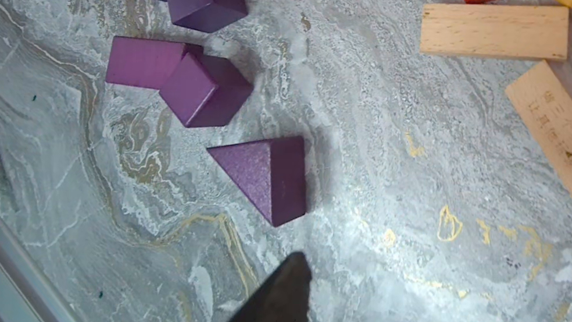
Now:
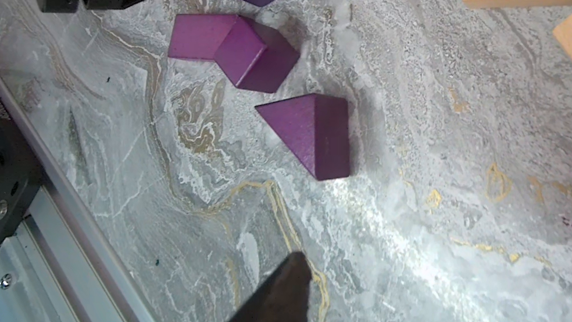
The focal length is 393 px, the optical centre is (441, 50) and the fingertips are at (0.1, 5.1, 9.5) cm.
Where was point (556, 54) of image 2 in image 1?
[506, 106]
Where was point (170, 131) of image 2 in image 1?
[110, 159]
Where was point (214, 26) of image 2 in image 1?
[158, 54]
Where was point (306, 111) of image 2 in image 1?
[262, 156]
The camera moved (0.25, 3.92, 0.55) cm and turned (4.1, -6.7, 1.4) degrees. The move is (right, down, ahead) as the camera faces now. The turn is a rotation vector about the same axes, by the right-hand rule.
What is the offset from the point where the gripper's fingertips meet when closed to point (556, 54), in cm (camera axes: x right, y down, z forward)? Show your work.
In image 1: (506, 106)
Lens distortion: small
Without the rotation = (506, 106) rotated by (-4.1, 6.7, -1.4) degrees = (557, 135)
Disparity in y = 135 - 54 = 81 px
Pixels from centre = 135 - 50 = 85 px
Depth = (focal length × move down - pixels from centre × move ahead) / disparity = (393 × 3.92 - 85 × 0.55) / 81 = (1540.56 - 46.75) / 81 = 1493.81 / 81 = 18.4 cm
Right of the camera = (x - centre x) × depth / focal length = (556 - 441) × 18.4 / 393 = 5.4 cm
Down from the camera = (y - centre y) × depth / focal length = (54 - 50) × 18.4 / 393 = 0.2 cm
From the fingertips = (right, down, depth) - fingertips = (5.4, 0.2, 18.4) - (0.1, 5.1, 9.5) = (5.3, -4.9, 8.9) cm
Between the fingers? no
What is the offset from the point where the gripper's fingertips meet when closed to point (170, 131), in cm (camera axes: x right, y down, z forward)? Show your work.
In image 1: (110, 159)
Lens distortion: small
Without the rotation = (110, 159) rotated by (-4.1, 6.7, -1.4) degrees = (179, 186)
Disparity in y = 186 - 131 = 55 px
Pixels from centre = 186 - 50 = 136 px
Depth = (focal length × move down - pixels from centre × move ahead) / disparity = (393 × 3.92 - 136 × 0.55) / 55 = (1540.56 - 74.8) / 55 = 1465.76 / 55 = 26.7 cm
Right of the camera ≈ -18.5 cm
Down from the camera ≈ 5.2 cm
From the fingertips = (right, down, depth) - fingertips = (-18.5, 5.2, 26.7) - (0.1, 5.1, 9.5) = (-18.6, 0.1, 17.2) cm
Between the fingers? no
